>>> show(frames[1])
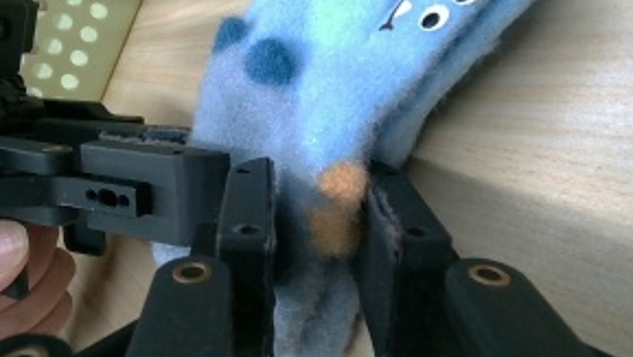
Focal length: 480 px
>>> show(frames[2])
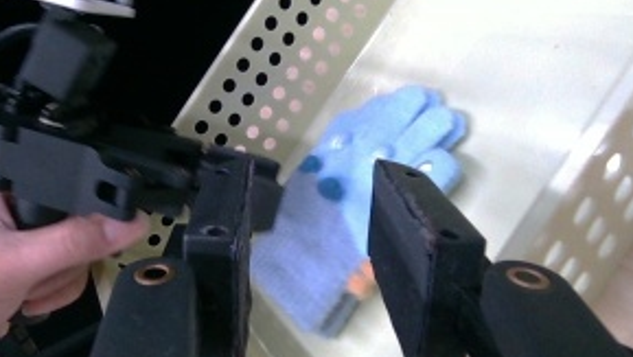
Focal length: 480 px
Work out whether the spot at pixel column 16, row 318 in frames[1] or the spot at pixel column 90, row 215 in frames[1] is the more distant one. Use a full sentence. Comparing the spot at pixel column 90, row 215 in frames[1] and the spot at pixel column 16, row 318 in frames[1], the more distant object is the spot at pixel column 16, row 318 in frames[1].
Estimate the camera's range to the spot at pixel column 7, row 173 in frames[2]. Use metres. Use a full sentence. Looking through the camera, the spot at pixel column 7, row 173 in frames[2] is about 0.179 metres away.
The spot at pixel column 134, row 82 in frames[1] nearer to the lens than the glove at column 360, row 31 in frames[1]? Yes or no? No
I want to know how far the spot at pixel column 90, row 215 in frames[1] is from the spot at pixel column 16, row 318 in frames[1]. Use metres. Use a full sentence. The spot at pixel column 16, row 318 in frames[1] lies at a distance from the spot at pixel column 90, row 215 in frames[1] of about 0.080 metres.
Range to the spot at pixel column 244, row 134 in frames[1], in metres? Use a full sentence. The spot at pixel column 244, row 134 in frames[1] sits 0.124 metres from the camera.
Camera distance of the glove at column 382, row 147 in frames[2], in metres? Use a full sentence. Measured from the camera, the glove at column 382, row 147 in frames[2] is 0.249 metres away.
